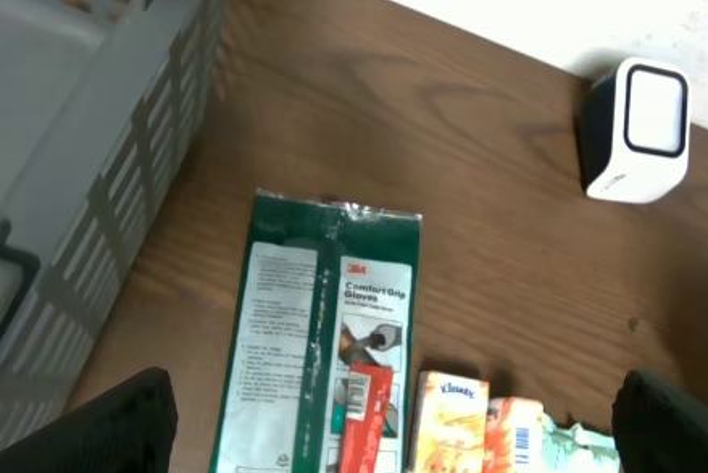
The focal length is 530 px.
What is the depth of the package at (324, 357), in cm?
39.8
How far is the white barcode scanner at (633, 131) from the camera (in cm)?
51.9
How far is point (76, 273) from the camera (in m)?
0.21
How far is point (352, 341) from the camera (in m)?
0.40
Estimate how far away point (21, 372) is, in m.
0.20
